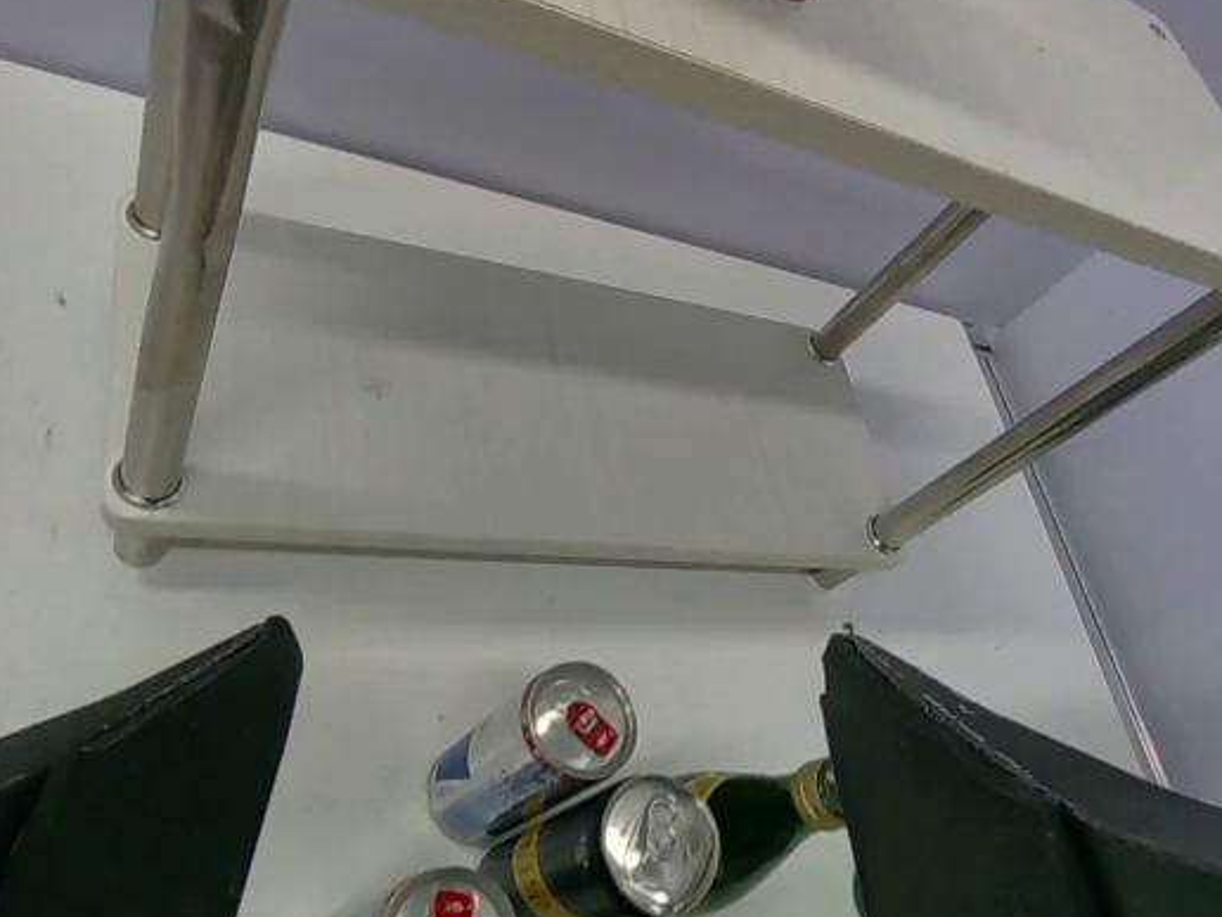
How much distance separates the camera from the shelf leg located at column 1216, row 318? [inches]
Roughly 17.6 inches from the viewpoint.

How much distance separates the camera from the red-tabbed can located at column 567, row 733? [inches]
Roughly 15.2 inches from the viewpoint.

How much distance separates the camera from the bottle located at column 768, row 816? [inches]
Roughly 15.3 inches from the viewpoint.

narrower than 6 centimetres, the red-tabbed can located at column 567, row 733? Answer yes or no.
yes

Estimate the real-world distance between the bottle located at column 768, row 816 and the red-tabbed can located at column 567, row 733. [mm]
92 millimetres or so.

